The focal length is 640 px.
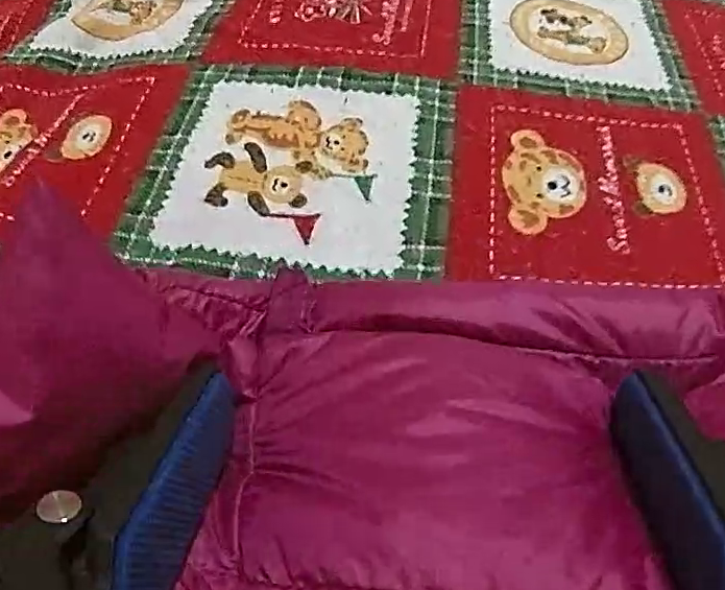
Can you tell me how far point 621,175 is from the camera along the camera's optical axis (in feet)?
0.624

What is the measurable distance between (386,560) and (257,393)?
4.6 cm

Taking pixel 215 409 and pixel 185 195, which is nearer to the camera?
pixel 215 409

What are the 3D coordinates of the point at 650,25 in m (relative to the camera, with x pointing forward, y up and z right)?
(0.246, 0.117, 0.127)

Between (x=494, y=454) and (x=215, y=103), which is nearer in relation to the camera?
(x=494, y=454)

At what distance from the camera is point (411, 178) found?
0.188 m

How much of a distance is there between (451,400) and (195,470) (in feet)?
0.163

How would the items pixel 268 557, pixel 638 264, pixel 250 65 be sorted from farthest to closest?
pixel 250 65
pixel 638 264
pixel 268 557

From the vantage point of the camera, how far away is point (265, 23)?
0.780 feet

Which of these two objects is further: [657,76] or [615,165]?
[657,76]

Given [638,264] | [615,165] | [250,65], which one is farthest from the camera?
[250,65]

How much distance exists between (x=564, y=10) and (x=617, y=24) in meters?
0.024

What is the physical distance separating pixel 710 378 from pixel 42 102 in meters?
0.239

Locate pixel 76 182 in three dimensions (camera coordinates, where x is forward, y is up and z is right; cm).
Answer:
(18.9, 3.3, -9.2)

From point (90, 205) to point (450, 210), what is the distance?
10.9 centimetres

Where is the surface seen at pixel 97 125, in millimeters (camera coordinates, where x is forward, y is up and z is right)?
(205, 56, -93)

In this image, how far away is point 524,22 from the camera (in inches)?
9.50

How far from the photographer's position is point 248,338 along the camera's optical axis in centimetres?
14.4

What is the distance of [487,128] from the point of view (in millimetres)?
202

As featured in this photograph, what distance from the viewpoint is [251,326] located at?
14.9 cm

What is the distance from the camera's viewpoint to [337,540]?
0.337 feet

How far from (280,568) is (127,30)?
223 mm

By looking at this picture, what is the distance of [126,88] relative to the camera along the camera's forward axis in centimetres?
21.6
